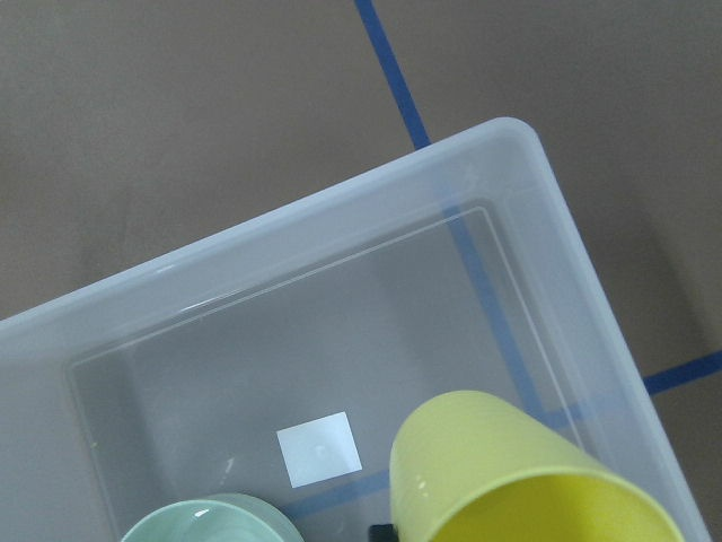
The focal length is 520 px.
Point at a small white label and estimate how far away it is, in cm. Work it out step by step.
Location: (319, 451)
Edges: (285, 459), (353, 440)
Size in the image = sqrt((353 - 285)^2 + (459 - 440)^2) = 71 px
Actual size ≈ 4.4 cm
Distance from the camera = focal length * actual size / size in the image = 520 * 4.4 / 71 = 32.2 cm
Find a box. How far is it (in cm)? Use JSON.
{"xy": [432, 276], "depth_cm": 31.2}
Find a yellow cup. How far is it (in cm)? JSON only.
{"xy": [480, 474], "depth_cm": 13.9}
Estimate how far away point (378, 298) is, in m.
0.32
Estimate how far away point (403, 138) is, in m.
0.32
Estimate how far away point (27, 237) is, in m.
0.36
